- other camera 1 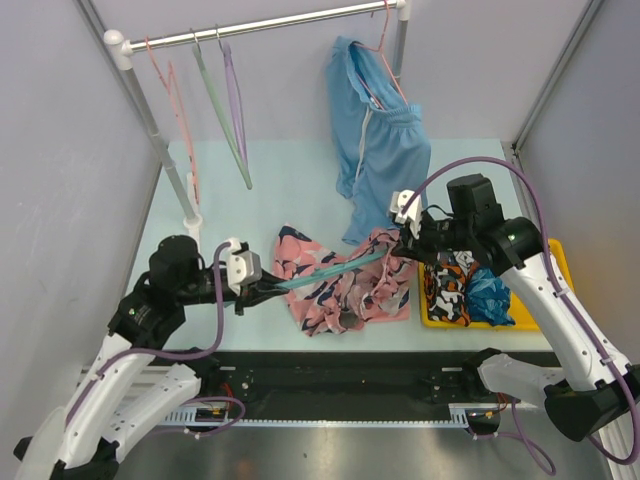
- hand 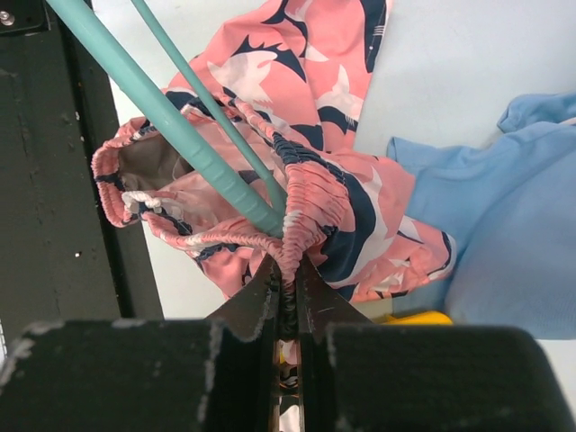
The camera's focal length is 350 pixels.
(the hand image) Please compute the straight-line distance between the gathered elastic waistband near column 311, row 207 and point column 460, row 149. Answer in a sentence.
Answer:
distance from the gathered elastic waistband near column 311, row 207 to point column 460, row 149 is roughly 36.5 cm
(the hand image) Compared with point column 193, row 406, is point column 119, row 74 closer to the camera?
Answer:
No
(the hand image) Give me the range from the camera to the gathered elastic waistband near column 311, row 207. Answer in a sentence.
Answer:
The gathered elastic waistband near column 311, row 207 sits 13.2 cm from the camera.
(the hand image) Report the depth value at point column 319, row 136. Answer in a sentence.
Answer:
The z-distance from the camera to point column 319, row 136 is 38.1 cm.
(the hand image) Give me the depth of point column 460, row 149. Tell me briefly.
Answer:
The depth at point column 460, row 149 is 42.8 cm.
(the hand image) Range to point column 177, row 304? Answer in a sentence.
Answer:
The camera sees point column 177, row 304 at a depth of 38.9 cm.
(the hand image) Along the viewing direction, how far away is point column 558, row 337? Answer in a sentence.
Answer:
The range from the camera to point column 558, row 337 is 23.6 cm.
